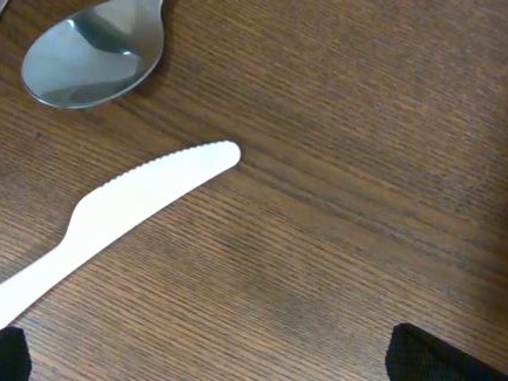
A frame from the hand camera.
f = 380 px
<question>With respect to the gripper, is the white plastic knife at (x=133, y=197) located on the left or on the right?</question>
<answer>left</answer>
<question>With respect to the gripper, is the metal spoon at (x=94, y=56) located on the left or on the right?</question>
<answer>left</answer>
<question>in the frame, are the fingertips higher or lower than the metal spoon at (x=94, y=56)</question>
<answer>lower</answer>
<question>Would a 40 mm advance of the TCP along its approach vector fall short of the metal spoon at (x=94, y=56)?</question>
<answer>yes</answer>
